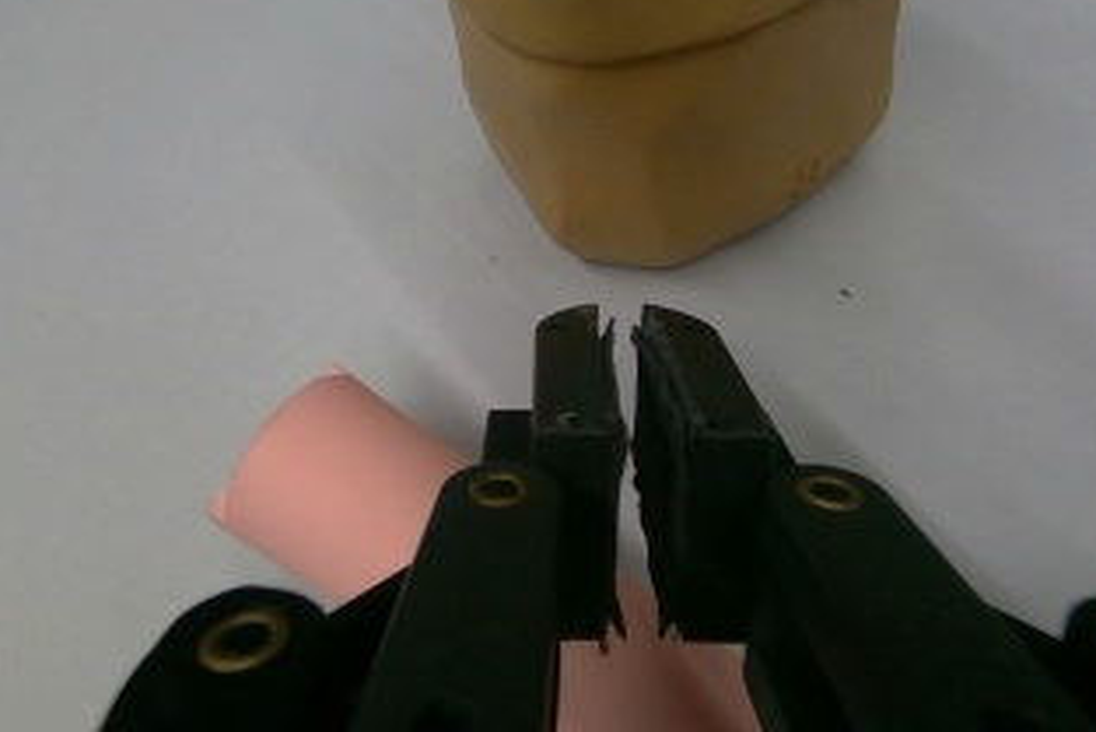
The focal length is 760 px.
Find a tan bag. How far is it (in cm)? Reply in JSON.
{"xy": [667, 85], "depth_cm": 11.1}
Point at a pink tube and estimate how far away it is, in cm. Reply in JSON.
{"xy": [327, 478], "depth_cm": 11.0}
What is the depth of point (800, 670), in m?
0.062
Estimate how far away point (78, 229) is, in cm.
18.3
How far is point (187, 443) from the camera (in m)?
0.153
